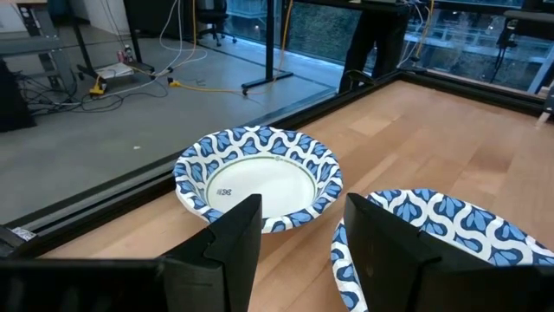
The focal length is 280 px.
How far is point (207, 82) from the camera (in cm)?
289.5
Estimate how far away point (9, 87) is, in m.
1.86
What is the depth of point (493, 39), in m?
2.43
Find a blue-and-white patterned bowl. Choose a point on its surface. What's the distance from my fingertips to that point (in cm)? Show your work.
Where the fingertips would meet: at (305, 208), depth ≈ 11.0 cm
Blue-and-white patterned bowl: at (262, 159), depth ≈ 37.3 cm
Ahead = object depth - fingertip depth = 37.3 - 11.0 = 26.3 cm
Right of the fingertips ≈ -3.3 cm
Down from the fingertips ≈ -1.8 cm
Total distance = √(ahead² + right² + down²) = √(26.3² + (-3.3)² + (-1.8)²) = 26.6 cm
